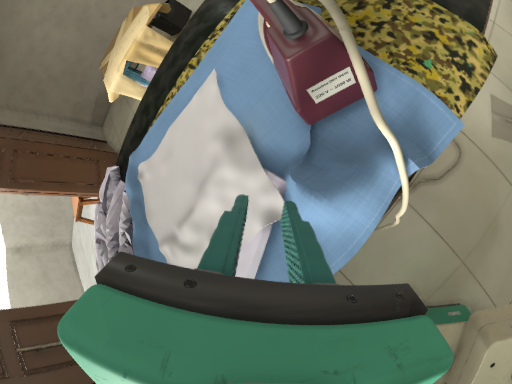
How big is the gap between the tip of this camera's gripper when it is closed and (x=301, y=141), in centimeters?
10.3

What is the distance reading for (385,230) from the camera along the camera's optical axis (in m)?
0.747

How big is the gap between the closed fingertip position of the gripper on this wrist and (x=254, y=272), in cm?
11.5

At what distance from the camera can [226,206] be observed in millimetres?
311

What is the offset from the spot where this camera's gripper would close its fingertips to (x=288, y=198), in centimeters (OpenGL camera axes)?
(3.0, 0.9, -4.5)

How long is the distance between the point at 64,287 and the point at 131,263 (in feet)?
17.918

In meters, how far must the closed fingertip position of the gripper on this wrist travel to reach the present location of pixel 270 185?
0.062

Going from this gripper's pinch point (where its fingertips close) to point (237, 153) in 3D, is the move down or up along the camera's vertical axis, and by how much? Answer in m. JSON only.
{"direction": "up", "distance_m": 0.071}

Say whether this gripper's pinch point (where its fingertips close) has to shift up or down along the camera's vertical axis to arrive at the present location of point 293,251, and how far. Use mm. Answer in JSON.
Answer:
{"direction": "down", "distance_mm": 19}

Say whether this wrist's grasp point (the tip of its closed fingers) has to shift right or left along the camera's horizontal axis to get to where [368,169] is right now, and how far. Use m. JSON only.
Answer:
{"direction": "right", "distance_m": 0.107}

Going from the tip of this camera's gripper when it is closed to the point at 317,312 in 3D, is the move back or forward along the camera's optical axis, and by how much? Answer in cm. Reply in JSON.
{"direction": "back", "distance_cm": 14.6}

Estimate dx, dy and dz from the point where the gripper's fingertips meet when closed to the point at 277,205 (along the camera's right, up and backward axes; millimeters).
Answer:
(17, 1, -49)

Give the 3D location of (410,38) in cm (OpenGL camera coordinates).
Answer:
(20.1, 19.9, -17.8)

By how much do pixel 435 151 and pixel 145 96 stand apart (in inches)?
24.87

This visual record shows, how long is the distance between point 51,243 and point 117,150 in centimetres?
393.0

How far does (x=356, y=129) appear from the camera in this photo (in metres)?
0.223

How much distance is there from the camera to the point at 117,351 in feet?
0.115

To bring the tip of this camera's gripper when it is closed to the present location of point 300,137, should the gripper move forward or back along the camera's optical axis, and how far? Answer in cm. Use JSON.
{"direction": "forward", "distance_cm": 4.8}

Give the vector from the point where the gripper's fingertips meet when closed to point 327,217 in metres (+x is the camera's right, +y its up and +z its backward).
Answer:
(0.068, -0.011, -0.015)

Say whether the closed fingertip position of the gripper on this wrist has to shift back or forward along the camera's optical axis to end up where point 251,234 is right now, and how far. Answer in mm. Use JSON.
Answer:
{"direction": "forward", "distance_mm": 73}
